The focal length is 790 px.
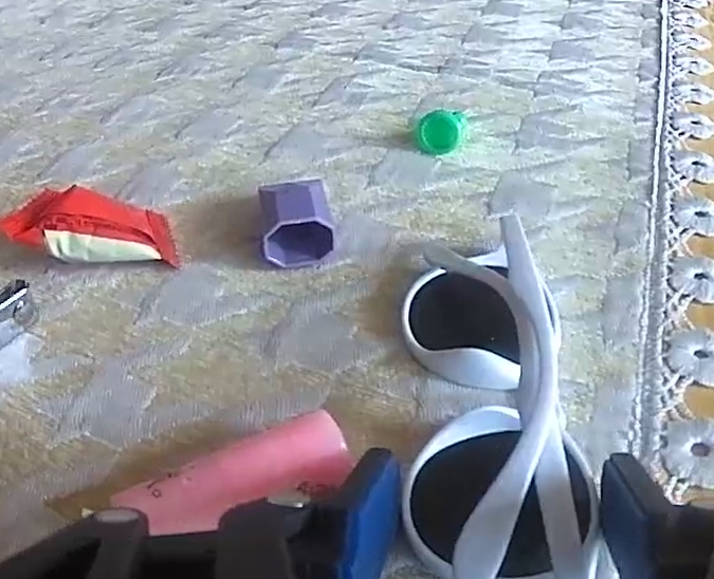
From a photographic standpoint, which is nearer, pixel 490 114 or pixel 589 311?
pixel 589 311

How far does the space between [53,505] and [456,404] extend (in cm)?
10.1

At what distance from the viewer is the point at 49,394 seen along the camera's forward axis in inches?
7.90

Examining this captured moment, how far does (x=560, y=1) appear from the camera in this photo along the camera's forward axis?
16.35 inches

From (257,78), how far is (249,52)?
0.033 m

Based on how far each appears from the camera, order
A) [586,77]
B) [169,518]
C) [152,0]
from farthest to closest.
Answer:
[152,0] → [586,77] → [169,518]

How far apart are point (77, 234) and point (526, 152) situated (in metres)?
0.161

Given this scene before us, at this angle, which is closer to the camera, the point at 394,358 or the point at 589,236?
the point at 394,358

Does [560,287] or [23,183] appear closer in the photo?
[560,287]

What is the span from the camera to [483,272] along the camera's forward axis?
8.03 inches

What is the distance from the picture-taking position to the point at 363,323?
21.5 centimetres

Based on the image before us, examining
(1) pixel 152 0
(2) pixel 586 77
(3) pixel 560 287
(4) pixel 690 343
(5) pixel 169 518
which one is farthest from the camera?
(1) pixel 152 0

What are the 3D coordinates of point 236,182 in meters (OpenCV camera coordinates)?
(-0.043, -0.038, 0.277)

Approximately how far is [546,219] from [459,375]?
0.079m

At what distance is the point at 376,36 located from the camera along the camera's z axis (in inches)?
14.84

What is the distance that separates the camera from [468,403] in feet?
0.628

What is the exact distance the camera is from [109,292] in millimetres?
233

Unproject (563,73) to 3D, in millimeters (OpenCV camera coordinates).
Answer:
(90, -97, 336)

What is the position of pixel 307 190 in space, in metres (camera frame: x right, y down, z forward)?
(-0.016, -0.030, 0.242)

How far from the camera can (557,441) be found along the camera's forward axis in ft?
0.461

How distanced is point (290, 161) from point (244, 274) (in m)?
0.067

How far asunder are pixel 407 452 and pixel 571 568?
2.11 inches

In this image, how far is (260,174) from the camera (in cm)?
28.0
